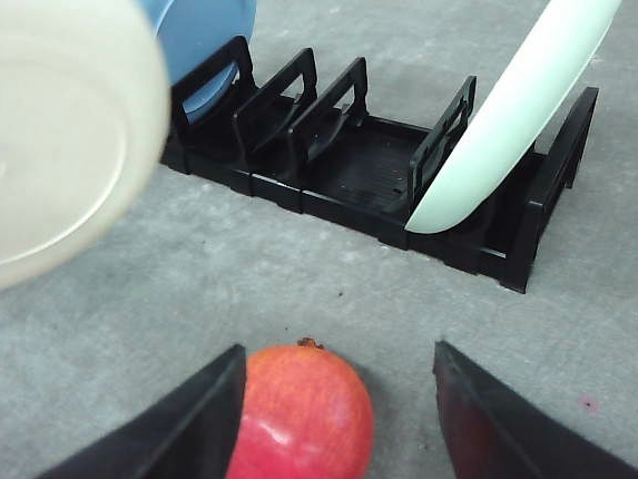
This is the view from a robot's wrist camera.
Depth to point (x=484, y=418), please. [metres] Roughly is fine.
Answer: 0.09 metres.
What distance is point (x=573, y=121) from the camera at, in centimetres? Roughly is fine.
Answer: 30 centimetres.
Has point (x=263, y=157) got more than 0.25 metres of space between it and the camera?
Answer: Yes.
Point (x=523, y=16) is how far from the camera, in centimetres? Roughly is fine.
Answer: 54 centimetres.
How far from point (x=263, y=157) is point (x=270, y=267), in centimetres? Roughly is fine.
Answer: 11 centimetres.
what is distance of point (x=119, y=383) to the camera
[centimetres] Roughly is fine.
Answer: 33 centimetres.
